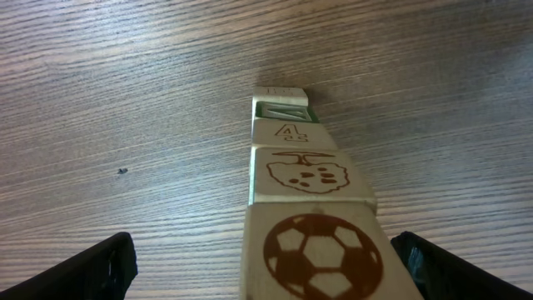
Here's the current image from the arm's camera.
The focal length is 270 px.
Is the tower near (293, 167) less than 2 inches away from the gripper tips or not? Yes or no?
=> Yes.
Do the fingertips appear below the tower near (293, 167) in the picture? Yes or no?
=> Yes.
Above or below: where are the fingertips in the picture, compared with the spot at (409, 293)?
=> Above.
